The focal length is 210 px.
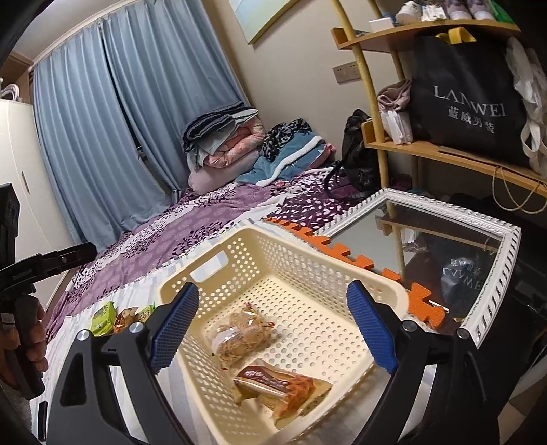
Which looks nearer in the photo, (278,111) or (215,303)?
(215,303)

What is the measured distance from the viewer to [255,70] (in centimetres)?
132.5

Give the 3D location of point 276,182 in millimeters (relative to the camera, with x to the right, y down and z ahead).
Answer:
(18, -235, 1137)

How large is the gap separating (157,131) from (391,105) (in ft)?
5.20

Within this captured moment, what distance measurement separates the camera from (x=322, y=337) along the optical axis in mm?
241

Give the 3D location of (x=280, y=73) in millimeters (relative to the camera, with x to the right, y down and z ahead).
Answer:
(48, -997, 1121)

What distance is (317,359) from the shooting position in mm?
217

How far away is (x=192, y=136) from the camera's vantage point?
118.1 centimetres

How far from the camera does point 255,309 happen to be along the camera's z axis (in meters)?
0.30

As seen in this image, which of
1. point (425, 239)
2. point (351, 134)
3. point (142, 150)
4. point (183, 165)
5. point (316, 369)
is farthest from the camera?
point (183, 165)

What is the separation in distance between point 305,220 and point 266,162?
0.69m

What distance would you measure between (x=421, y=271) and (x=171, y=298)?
0.41 m

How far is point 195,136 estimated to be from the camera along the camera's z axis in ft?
3.89

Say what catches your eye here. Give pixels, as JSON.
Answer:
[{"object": "white-framed mirror", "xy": [441, 246]}]

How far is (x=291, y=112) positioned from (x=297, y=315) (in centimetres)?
133.5

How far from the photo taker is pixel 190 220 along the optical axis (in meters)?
1.12

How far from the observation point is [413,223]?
0.38 meters

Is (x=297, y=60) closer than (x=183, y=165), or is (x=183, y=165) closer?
(x=297, y=60)
